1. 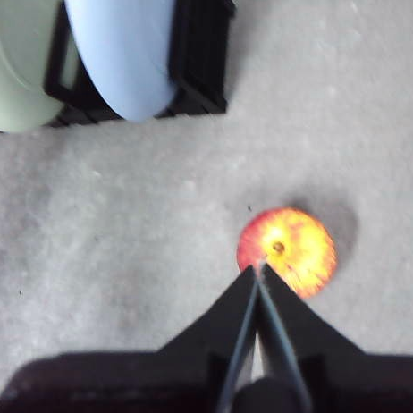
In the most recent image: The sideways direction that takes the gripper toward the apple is right.
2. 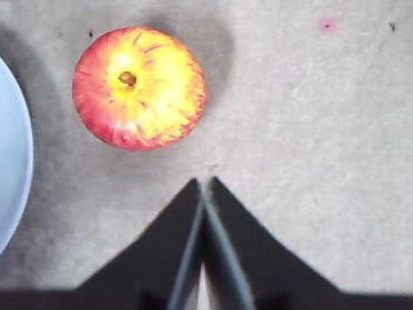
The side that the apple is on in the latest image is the left.
